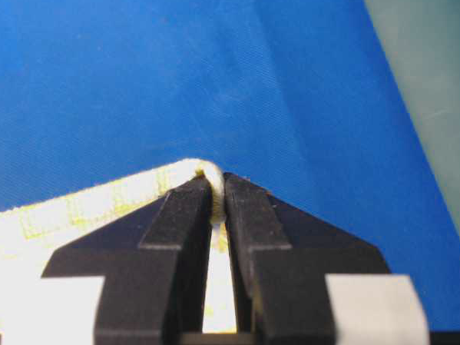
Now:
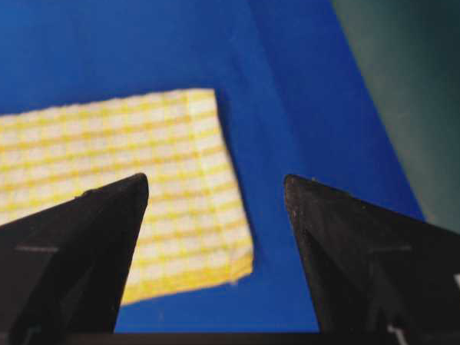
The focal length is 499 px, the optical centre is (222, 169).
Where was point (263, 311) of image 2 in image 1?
out of view
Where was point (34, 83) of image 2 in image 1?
out of view
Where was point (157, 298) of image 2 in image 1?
out of view
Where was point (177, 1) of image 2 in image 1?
out of view
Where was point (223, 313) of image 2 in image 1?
out of view
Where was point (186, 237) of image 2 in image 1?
hidden
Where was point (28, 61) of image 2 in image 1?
out of view
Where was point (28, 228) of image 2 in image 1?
on the gripper
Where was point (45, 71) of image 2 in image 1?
out of view
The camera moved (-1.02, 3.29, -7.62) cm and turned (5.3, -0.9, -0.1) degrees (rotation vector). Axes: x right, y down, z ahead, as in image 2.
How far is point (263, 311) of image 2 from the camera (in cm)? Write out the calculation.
Same point in image 1: out of view, so can't triangulate
Depth by eye: about 31.1 cm
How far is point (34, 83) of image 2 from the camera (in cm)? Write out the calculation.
Same point in image 1: out of view, so can't triangulate
Depth by eye: about 35.3 cm
